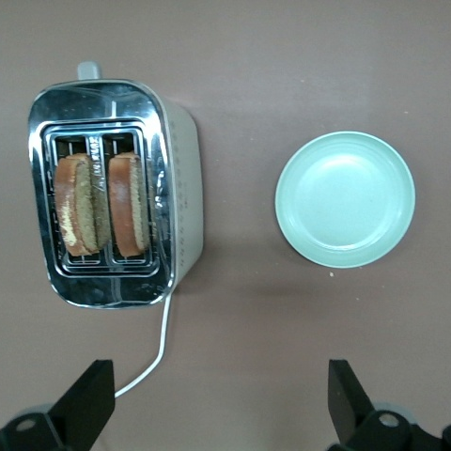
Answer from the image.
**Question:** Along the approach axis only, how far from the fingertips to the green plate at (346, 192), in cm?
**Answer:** ~39 cm

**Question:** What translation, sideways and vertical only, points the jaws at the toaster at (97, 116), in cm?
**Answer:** 14 cm to the left and 16 cm up

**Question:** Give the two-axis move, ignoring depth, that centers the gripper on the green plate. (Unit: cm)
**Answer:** 16 cm to the right and 8 cm up

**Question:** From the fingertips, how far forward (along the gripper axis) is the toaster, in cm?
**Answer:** ~22 cm

